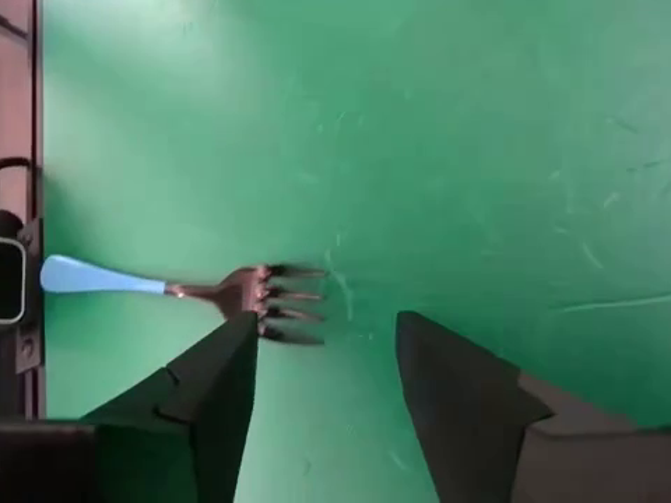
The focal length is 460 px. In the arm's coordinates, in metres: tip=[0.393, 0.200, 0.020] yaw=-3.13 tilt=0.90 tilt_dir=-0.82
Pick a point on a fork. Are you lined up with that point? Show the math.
Fork: at (246, 292)
Going straight down, the gripper lands at: (364, 335)
Error right in the picture ≈ -0.038 m
Error up in the picture ≈ 0.015 m
Picture right, in the arm's axes = (cos(yaw), sin(yaw)) = (cos(-3.13), sin(-3.13)) = (-1.000, -0.012)
Picture up, in the arm's axes = (-sin(yaw), cos(yaw)) = (0.012, -1.000)
Move = error right * picture right + error up * picture up = -0.038 * (-1.000, -0.012) + 0.015 * (0.012, -1.000) = (0.038, -0.015) m
Target = tip + move = (0.393, 0.200) + (0.038, -0.015) = (0.431, 0.185) m
Distance to move = sqrt(0.038^2 + (-0.015)^2) = 0.041 m
Lined up (within 0.02 m)? 0.041 >= 0.02, so no
